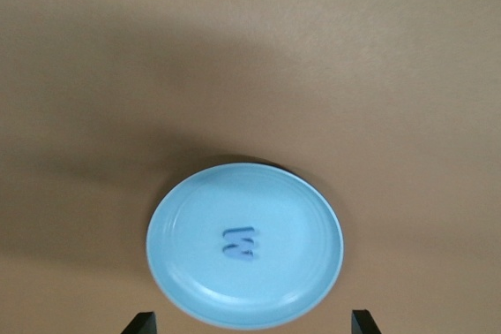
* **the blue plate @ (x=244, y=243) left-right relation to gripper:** left
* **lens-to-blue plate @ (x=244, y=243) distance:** 35 cm
